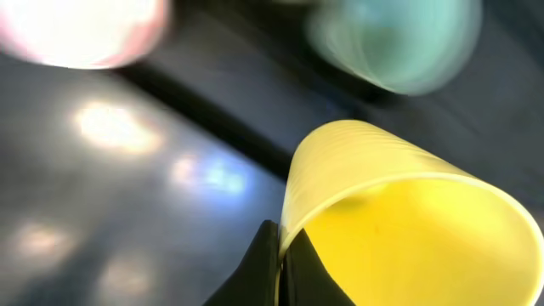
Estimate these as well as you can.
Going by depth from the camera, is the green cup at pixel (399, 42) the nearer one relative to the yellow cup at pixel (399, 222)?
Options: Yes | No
No
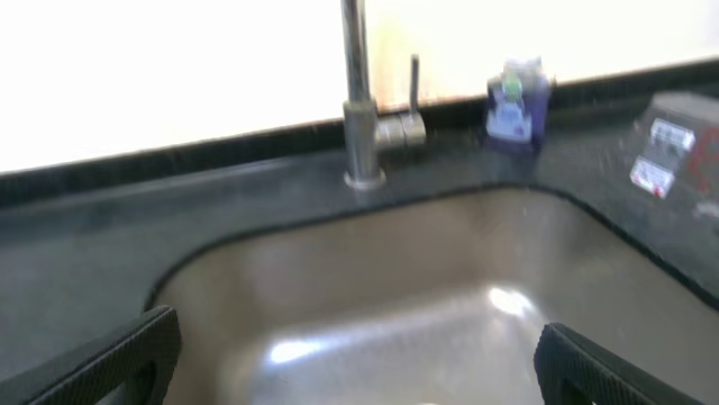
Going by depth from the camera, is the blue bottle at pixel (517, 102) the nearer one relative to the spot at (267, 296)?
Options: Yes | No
No
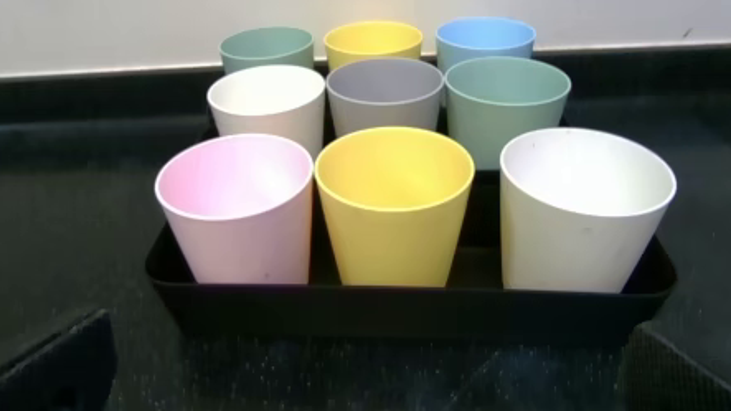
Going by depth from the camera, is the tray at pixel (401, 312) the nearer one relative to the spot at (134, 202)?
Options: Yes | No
Yes
